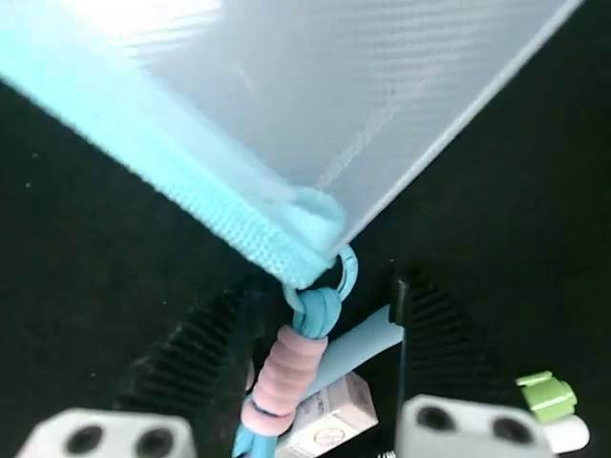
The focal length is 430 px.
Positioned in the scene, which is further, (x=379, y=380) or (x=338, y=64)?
(x=379, y=380)

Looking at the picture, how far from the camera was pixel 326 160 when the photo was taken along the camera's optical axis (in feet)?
0.373

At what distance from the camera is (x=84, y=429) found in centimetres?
7.3

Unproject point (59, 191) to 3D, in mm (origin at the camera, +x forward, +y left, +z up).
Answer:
(123, 68, 9)

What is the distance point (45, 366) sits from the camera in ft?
0.504

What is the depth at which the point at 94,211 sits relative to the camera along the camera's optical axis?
0.126 meters

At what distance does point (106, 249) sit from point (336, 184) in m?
0.072

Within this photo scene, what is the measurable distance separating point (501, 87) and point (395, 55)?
0.028 metres

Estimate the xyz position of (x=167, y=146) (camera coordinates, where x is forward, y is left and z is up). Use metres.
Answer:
(0.084, 0.026, 0.015)

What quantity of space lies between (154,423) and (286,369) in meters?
0.054

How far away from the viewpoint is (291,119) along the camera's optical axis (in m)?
0.109

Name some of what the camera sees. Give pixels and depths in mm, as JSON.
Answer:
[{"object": "small white box", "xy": [330, 426], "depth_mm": 147}]

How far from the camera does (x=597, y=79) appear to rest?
0.106 meters

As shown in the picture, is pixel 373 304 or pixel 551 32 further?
pixel 373 304

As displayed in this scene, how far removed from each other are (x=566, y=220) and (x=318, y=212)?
0.077 metres

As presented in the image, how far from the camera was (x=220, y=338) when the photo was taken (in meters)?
0.100

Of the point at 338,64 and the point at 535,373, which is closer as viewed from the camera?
the point at 338,64

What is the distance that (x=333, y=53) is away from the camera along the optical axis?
10.2 centimetres
